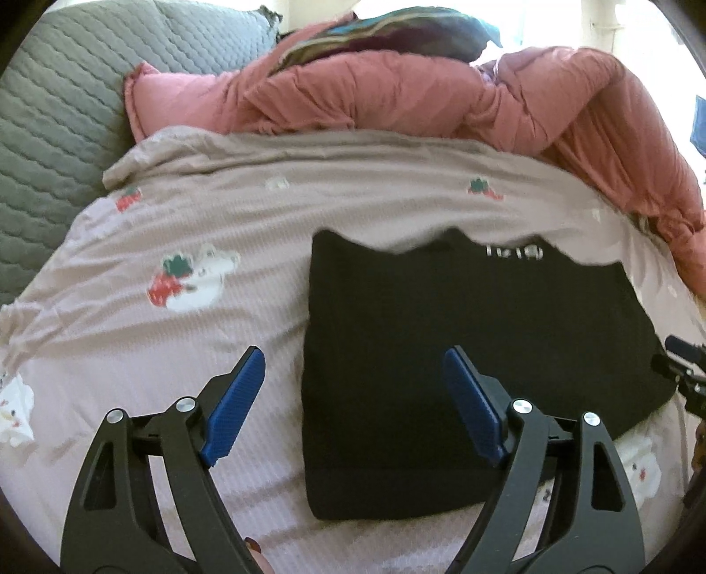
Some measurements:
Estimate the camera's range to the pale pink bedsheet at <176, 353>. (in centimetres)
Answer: I'd say 17.3 centimetres.
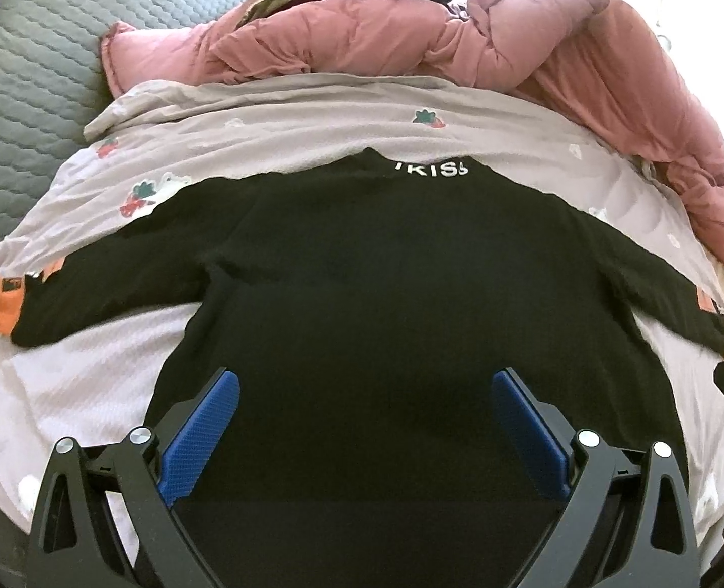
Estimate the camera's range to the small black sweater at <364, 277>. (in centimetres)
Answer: I'd say 23.8 centimetres.
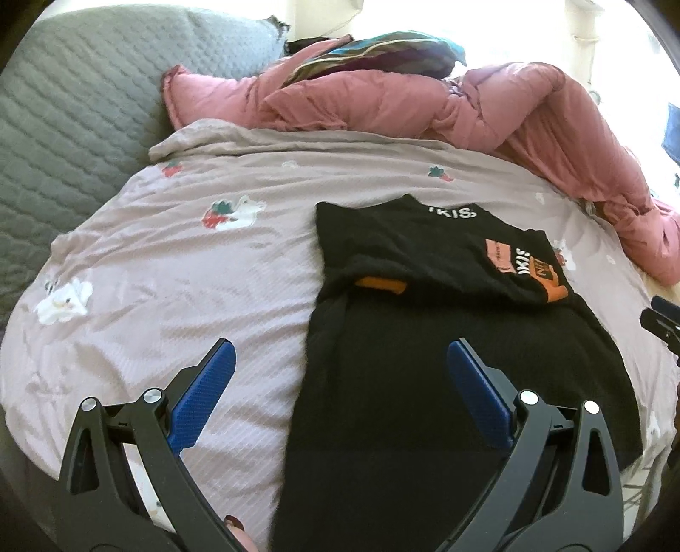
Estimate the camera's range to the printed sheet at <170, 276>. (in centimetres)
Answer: I'd say 26.5 centimetres.
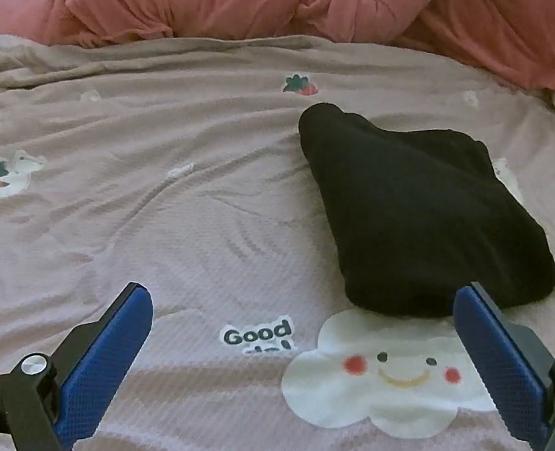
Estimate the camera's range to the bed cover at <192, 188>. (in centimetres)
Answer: I'd say 35.6 centimetres.
